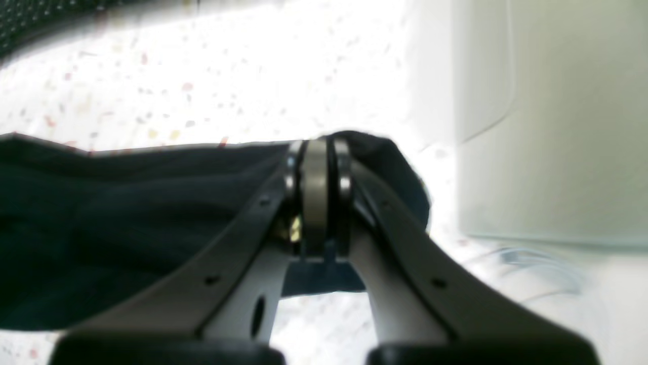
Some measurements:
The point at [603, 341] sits 0.304 m from the camera.
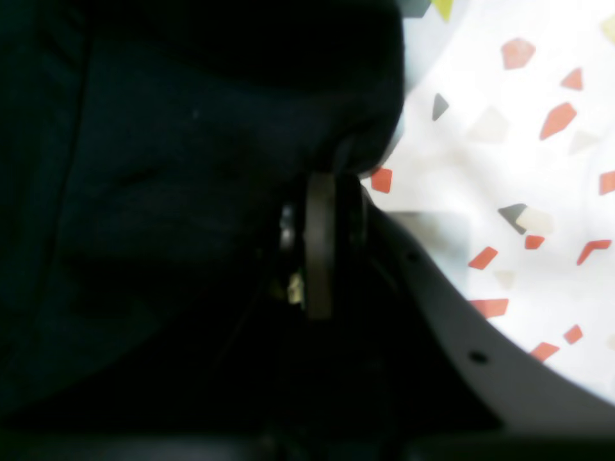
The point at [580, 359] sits 0.120 m from the camera.
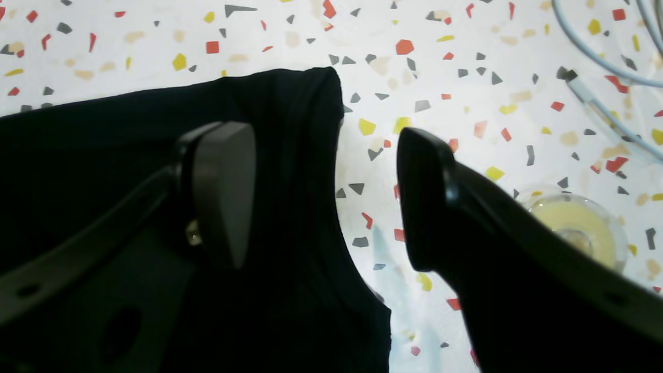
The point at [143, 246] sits 0.071 m from the camera.
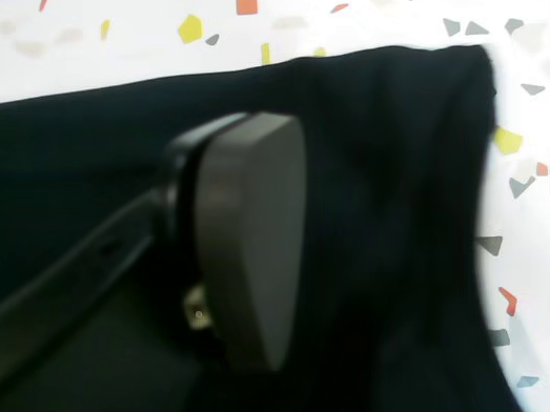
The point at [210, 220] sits 0.088 m from the camera.
